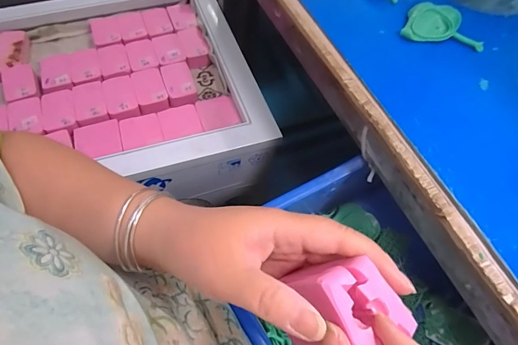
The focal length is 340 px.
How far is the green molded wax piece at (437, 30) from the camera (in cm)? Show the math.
Edge pixels: (399, 32), (483, 46)
Actual span ≈ 8.3 cm
Span in pixels = sqrt((483 - 399)^2 + (46 - 32)^2) = 85 px
Distance from the camera = focal length * actual span / span in pixels = 340 * 8.3 / 85 = 33.2 cm
